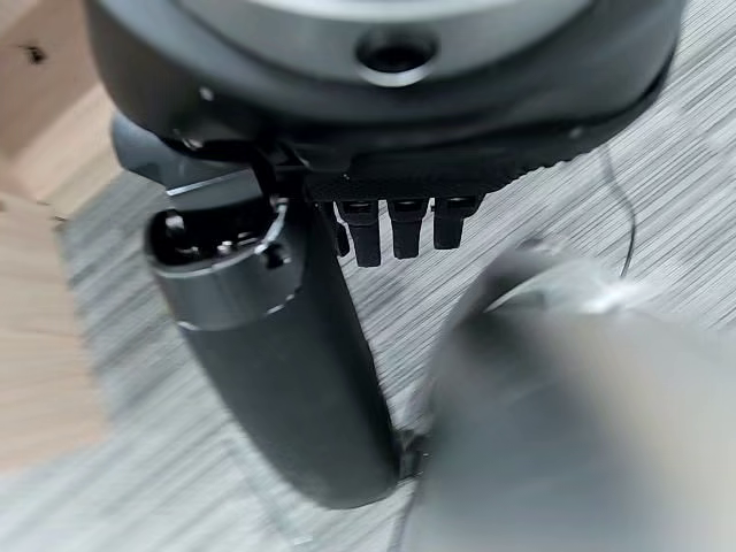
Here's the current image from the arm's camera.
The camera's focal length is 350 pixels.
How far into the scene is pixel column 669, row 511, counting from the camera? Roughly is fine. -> Approximately 0.09 m
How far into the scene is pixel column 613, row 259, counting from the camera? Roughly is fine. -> Approximately 0.52 m
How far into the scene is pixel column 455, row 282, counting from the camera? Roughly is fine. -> Approximately 0.56 m
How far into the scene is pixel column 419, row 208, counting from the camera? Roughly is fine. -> Approximately 0.10 m
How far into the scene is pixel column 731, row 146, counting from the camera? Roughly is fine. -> Approximately 0.51 m
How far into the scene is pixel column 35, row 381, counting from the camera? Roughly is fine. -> Approximately 0.48 m
